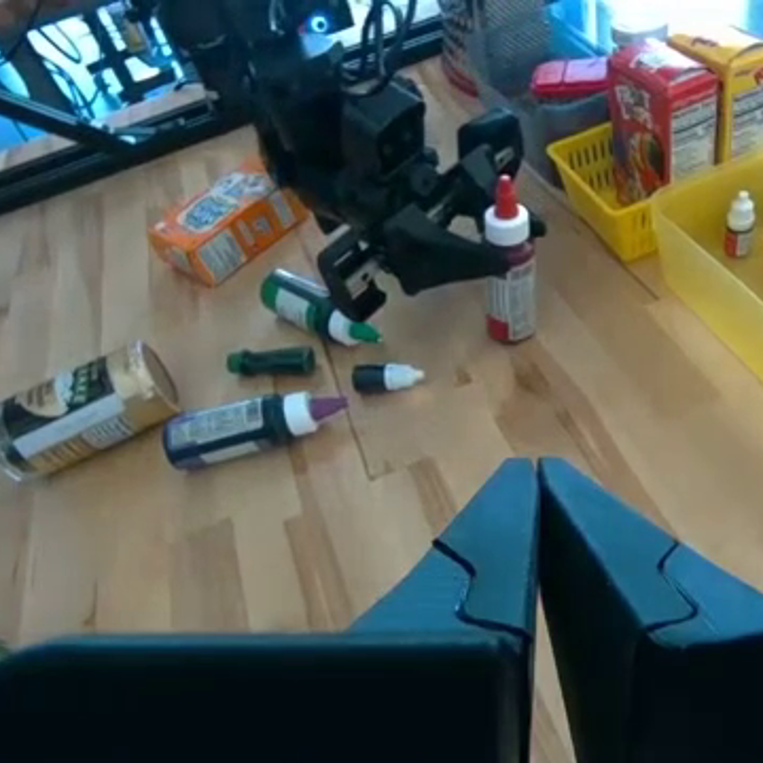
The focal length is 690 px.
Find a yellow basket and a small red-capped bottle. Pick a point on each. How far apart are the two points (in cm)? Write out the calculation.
Yellow basket: pixel (581, 155), depth ≈ 54.3 cm
Small red-capped bottle: pixel (511, 318), depth ≈ 46.3 cm
Offset across the image ≈ 14.8 cm
Depth offset = 54.3 - 46.3 = 8.0 cm
Distance = sqrt(offset across the image^2 + depth offset^2) = sqrt(14.8^2 + 8.0^2) = 16.8 cm
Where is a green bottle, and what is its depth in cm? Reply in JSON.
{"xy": [295, 297], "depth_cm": 51.3}
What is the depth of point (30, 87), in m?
0.742
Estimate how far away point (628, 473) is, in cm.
39.5
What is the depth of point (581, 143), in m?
0.538
